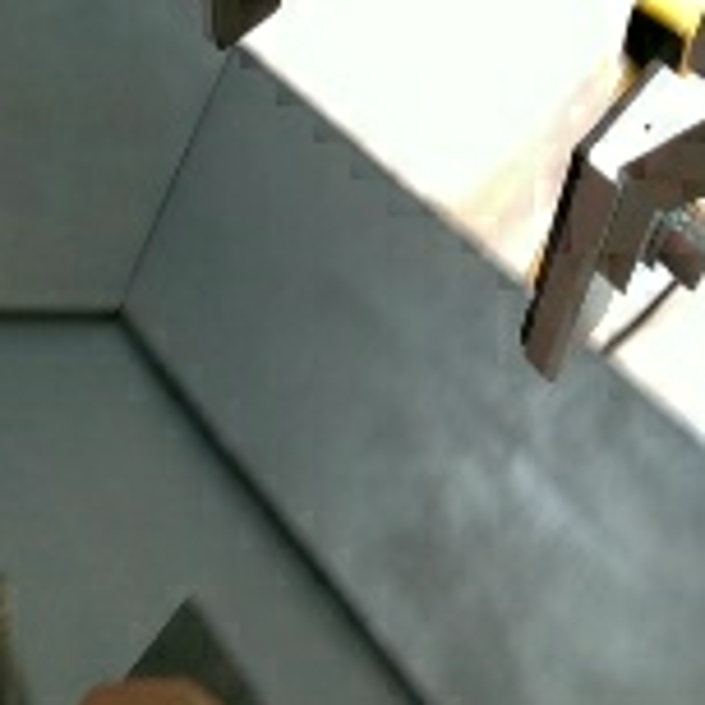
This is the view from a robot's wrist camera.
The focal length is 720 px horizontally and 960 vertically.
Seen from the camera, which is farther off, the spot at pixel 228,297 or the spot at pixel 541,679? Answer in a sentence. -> The spot at pixel 228,297 is further.
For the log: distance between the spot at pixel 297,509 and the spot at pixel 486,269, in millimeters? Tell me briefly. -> 180 millimeters
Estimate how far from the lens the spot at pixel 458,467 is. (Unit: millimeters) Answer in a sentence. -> That's 432 millimeters.
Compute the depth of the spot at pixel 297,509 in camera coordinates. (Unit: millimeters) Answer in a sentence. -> It's roughly 425 millimeters from the lens.
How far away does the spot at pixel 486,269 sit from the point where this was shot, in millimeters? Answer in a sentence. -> I'd estimate 494 millimeters.
